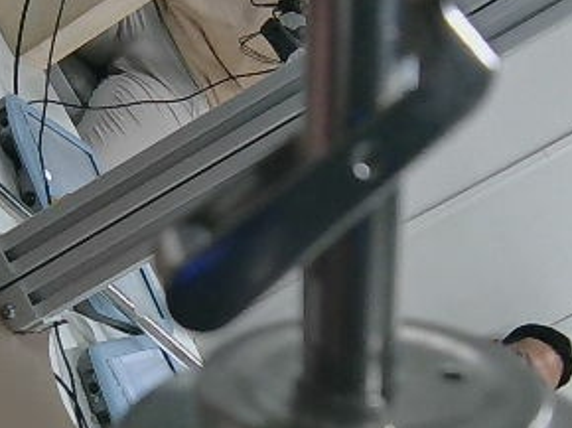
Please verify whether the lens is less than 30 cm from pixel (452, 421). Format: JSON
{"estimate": true}
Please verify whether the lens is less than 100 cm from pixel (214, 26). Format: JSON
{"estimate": false}
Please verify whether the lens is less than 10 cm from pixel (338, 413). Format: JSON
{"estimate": false}
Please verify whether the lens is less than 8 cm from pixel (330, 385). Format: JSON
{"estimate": false}
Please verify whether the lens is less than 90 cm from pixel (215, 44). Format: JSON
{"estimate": false}
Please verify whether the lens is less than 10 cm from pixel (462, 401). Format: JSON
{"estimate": false}
